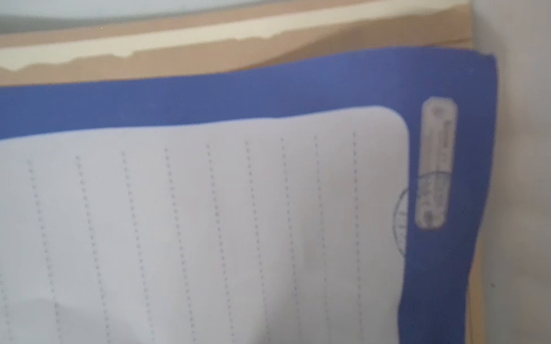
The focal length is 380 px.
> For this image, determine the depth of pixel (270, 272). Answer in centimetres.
8.9 cm
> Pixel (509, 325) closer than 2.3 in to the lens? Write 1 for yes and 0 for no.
0
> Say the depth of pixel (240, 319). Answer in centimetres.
9.2 cm
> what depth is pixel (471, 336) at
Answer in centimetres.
8.8 cm
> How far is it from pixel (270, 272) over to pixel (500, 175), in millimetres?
61 mm
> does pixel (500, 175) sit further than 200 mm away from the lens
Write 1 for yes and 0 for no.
0
